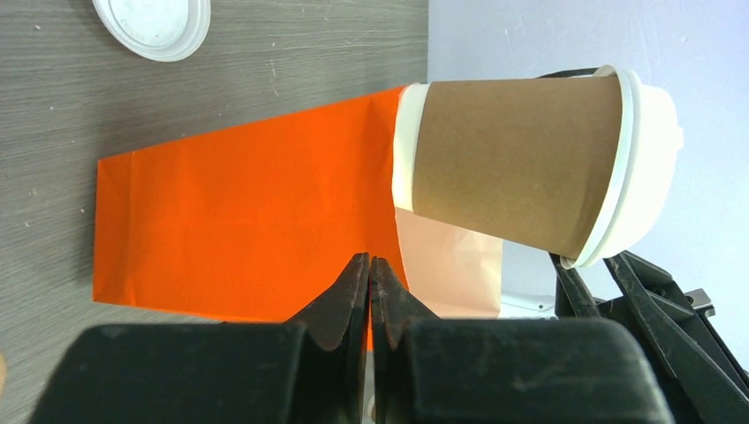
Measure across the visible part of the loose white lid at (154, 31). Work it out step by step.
Real span ≈ 8.0 cm
Endpoints: (109, 31), (208, 31)
Span in pixels = 208 - 109 = 99 px
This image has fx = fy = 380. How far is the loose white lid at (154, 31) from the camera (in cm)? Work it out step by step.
Depth = focal length × real span / span in pixels = 380 × 8.0 / 99 = 30.7 cm
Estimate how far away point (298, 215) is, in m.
0.198
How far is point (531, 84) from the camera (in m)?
0.158
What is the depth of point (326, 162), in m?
0.188
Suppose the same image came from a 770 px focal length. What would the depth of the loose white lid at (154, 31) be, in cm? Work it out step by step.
Depth = focal length × real span / span in pixels = 770 × 8.0 / 99 = 62.2 cm
